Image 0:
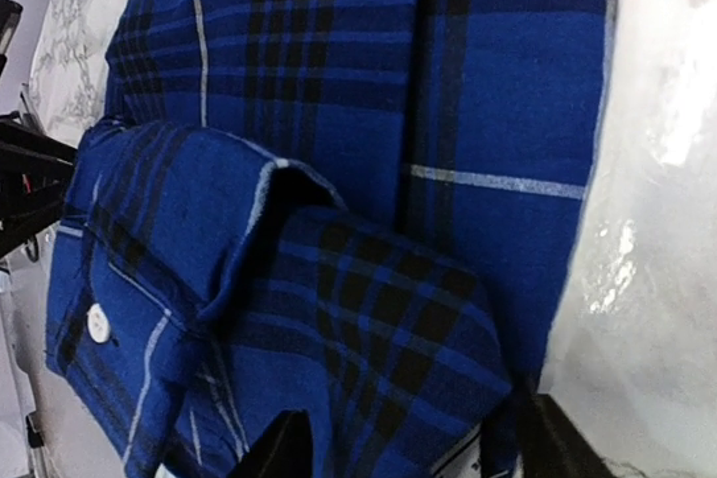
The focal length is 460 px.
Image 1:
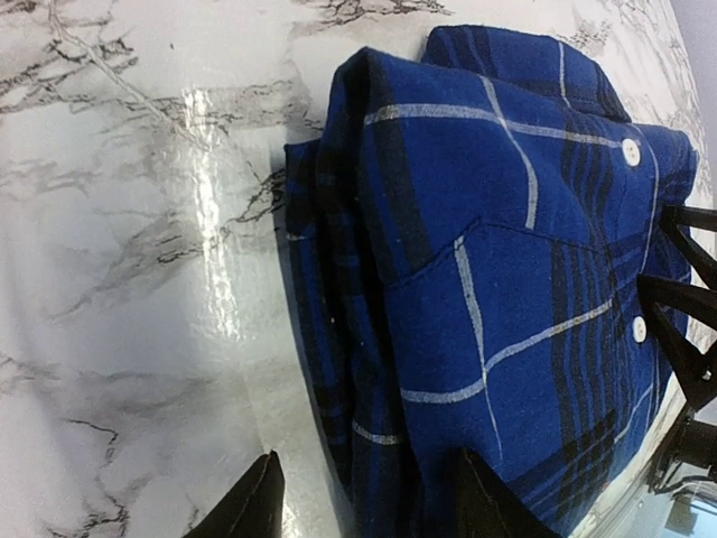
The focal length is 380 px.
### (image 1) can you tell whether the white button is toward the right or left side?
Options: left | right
right

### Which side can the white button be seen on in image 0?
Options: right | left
left

